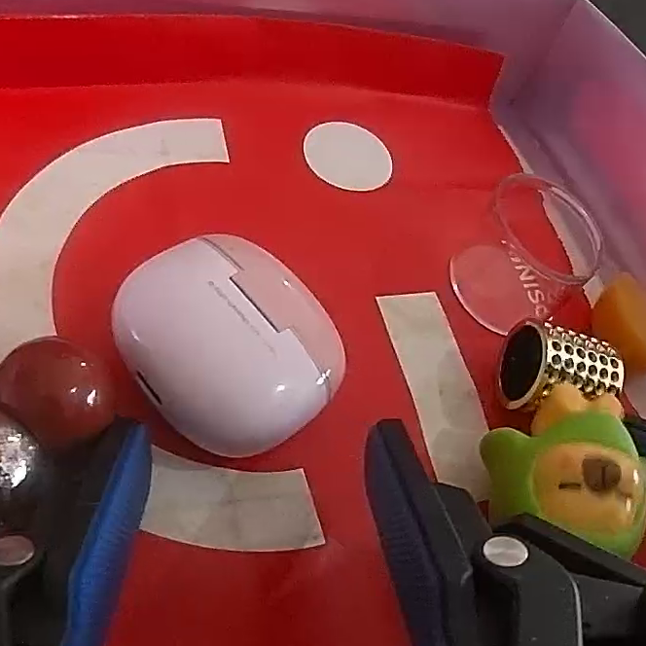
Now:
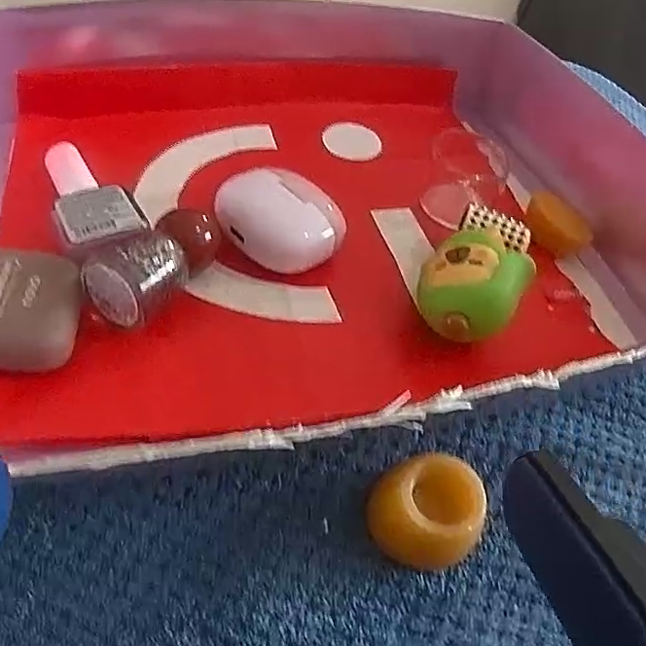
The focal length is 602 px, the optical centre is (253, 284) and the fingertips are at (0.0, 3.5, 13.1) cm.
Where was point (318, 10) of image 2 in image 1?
out of view
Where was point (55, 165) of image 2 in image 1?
out of view
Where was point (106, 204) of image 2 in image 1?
out of view
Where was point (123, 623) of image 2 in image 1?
out of view
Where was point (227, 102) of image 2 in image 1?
[158, 76]
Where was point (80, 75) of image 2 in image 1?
out of view
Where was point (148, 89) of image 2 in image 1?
[39, 52]
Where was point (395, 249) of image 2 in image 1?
[413, 378]
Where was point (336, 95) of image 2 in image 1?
[325, 75]
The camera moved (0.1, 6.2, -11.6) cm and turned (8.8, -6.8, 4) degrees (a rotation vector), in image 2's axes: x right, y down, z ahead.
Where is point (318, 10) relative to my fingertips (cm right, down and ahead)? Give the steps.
Match in image 1: out of view, so can't triangulate
Depth by eye ≈ 30.3 cm
Right of the camera ≈ 3.6 cm
Down from the camera ≈ -15.0 cm
From the fingertips = (right, down, depth) - fingertips = (3.6, -15.0, 30.3) - (0.0, 3.5, 13.1) = (3.6, -18.5, 17.2) cm
Between the fingers? no
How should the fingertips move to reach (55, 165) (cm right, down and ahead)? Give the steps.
Match in image 1: out of view, so can't triangulate
Depth by eye ≈ 25.9 cm
Right of the camera ≈ -9.0 cm
Down from the camera ≈ -5.4 cm
From the fingertips = (right, down, depth) - fingertips = (-9.0, -5.4, 25.9) - (0.0, 3.5, 13.1) = (-9.0, -8.9, 12.8) cm
Between the fingers? no
